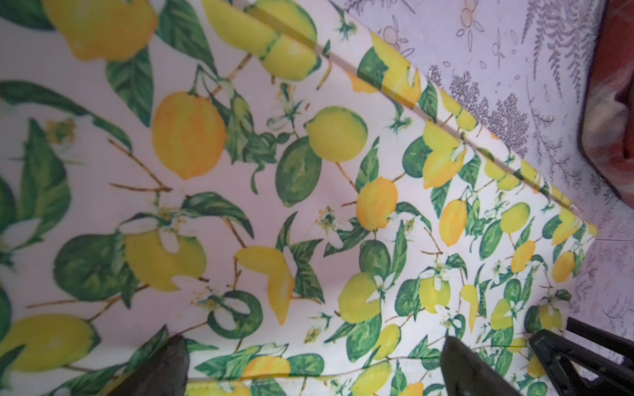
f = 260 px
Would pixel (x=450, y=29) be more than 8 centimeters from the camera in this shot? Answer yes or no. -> Yes.
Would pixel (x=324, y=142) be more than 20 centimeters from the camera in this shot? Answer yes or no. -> No.
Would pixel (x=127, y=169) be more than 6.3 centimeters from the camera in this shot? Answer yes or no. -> Yes.
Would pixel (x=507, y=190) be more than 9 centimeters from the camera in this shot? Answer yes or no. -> Yes.
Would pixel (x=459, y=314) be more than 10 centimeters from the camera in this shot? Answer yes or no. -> Yes.
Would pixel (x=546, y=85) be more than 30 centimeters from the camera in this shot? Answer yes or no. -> No.
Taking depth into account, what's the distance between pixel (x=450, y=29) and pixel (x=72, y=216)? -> 18.3 centimeters.
